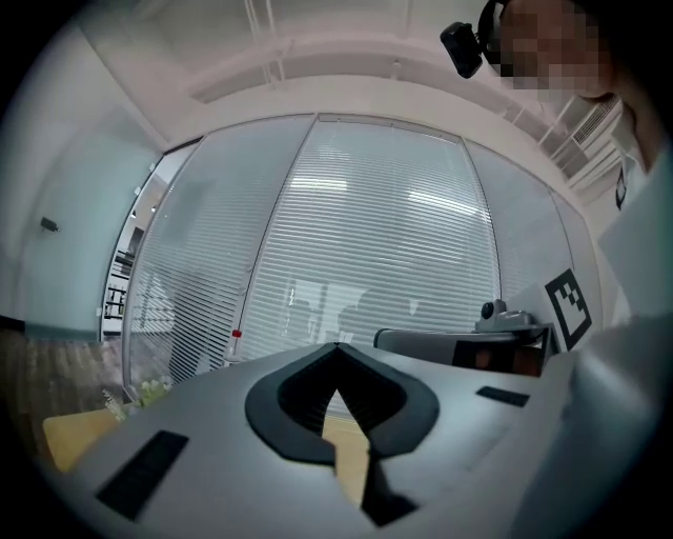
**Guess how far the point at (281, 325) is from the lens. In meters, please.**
0.549 m.

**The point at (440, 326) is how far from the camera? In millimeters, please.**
507 mm.

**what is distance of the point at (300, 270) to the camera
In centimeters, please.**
59.9 cm.

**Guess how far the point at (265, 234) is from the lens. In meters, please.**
0.640 m.

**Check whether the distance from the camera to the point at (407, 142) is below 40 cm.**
No.

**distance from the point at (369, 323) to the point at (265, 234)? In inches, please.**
21.7 in.

